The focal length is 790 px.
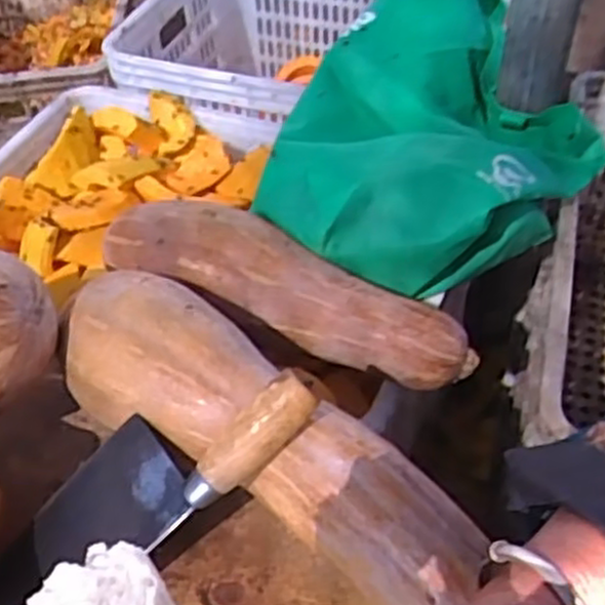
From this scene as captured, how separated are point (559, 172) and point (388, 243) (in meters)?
0.204

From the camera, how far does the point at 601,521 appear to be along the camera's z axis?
302mm

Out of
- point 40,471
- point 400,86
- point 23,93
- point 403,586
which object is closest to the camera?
point 403,586

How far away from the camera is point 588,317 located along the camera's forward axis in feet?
3.340

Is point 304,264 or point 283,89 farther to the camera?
point 283,89

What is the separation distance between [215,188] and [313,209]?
0.233 meters

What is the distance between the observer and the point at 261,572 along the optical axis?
51.5 cm

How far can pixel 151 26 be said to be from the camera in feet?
3.617

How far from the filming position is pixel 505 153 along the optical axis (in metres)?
0.683

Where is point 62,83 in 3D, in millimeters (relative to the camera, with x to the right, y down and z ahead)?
(-318, -289, 1051)

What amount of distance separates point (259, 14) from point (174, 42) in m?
0.183

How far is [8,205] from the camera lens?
81.4cm

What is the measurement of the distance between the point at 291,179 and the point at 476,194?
0.147 metres

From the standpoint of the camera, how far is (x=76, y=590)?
218mm

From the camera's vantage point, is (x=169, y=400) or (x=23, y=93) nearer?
(x=169, y=400)

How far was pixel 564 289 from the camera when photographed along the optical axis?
27.11 inches

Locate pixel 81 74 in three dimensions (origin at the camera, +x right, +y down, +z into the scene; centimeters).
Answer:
(-29.0, -29.9, 104.5)

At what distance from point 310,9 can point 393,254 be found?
759mm

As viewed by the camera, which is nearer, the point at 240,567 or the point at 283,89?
the point at 240,567

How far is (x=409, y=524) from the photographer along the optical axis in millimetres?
445

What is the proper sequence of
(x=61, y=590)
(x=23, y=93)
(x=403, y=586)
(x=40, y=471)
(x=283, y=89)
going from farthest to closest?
(x=23, y=93) > (x=283, y=89) > (x=40, y=471) > (x=403, y=586) > (x=61, y=590)

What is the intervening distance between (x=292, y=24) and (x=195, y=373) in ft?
3.029

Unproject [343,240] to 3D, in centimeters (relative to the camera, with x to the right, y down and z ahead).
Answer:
(3.1, -4.8, 61.5)
